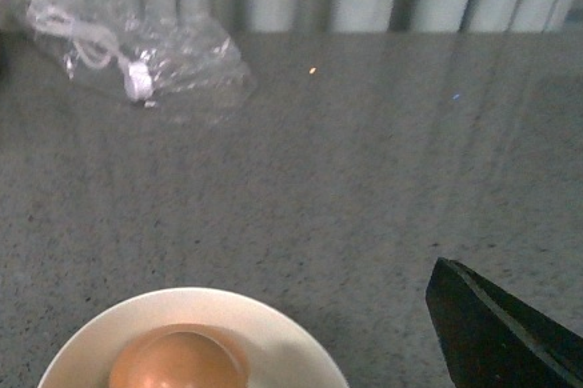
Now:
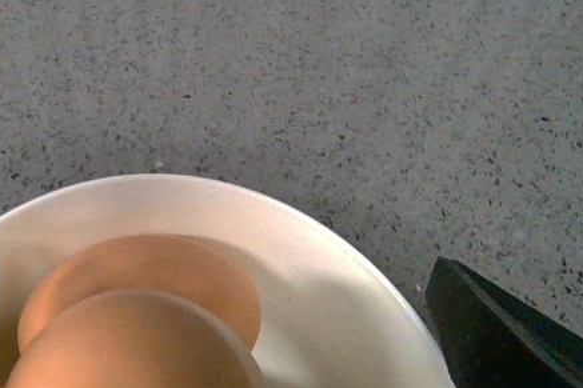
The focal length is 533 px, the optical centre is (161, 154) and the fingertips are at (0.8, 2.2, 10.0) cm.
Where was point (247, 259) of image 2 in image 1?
[240, 337]
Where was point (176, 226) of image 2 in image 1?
[196, 319]
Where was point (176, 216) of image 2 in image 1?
[195, 313]
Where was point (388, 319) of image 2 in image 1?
[320, 363]
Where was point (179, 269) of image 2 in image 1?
[200, 333]
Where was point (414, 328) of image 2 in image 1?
[333, 368]
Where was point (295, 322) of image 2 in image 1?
[272, 374]
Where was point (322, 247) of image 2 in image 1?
[282, 324]
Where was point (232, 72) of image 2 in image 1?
[226, 224]
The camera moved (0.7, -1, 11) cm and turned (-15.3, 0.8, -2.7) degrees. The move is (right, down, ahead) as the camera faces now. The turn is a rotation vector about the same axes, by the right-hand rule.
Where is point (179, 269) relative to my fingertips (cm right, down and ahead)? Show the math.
Match in image 1: (200, 333)
Lens distortion: small
Corrected for the turn = (200, 333) rotated by (15.3, -0.8, 2.7) degrees = (186, 186)
Disparity in y = 186 - 269 = -83 px
Pixels from centre = 186 - 154 = 32 px
Depth = (focal length * move down - pixels from centre * move ahead) / disparity = (533 * (-1) - 32 * 11) / (-83) = (-533 - 352) / (-83) = -885 / (-83) = 10.7 cm
Right of the camera = (x - centre x) * depth / focal length = (179 - 161) * 10.7 / 533 = 0.4 cm
Down from the camera = (y - centre y) * depth / focal length = (269 - 154) * 10.7 / 533 = 2.3 cm
From the fingertips = (right, down, depth) - fingertips = (0.4, 2.3, 10.7) - (0.8, 2.2, 10.0) = (-0.4, 0.1, 0.7) cm
Would the fingertips close on that exact spot? maybe
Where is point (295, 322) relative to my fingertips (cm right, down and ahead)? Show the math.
Match in image 1: (272, 374)
Lens distortion: small
Corrected for the turn = (272, 374) rotated by (15.3, -0.8, 2.7) degrees = (250, 225)
Disparity in y = 225 - 322 = -97 px
Pixels from centre = 225 - 154 = 71 px
Depth = (focal length * move down - pixels from centre * move ahead) / disparity = (533 * (-1) - 71 * 11) / (-97) = (-533 - 781) / (-97) = -1314 / (-97) = 13.5 cm
Right of the camera = (x - centre x) * depth / focal length = (295 - 161) * 13.5 / 533 = 3.4 cm
Down from the camera = (y - centre y) * depth / focal length = (322 - 154) * 13.5 / 533 = 4.3 cm
From the fingertips = (right, down, depth) - fingertips = (3.4, 4.3, 13.5) - (0.8, 2.2, 10.0) = (2.6, 2.1, 3.5) cm
Would the fingertips close on that exact spot? no
